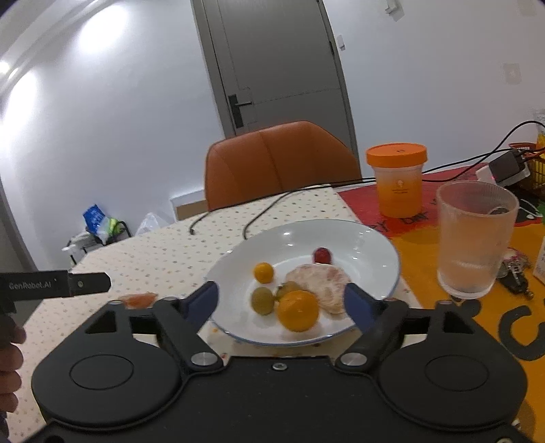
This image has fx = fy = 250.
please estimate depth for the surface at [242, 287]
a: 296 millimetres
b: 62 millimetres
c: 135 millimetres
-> a
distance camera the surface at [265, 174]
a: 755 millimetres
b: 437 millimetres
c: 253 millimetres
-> a
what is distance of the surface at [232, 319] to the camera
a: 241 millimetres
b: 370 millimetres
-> a
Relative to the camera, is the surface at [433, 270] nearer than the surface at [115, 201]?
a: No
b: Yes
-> b
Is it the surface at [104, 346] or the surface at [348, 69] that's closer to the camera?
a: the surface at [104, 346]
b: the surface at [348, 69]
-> a
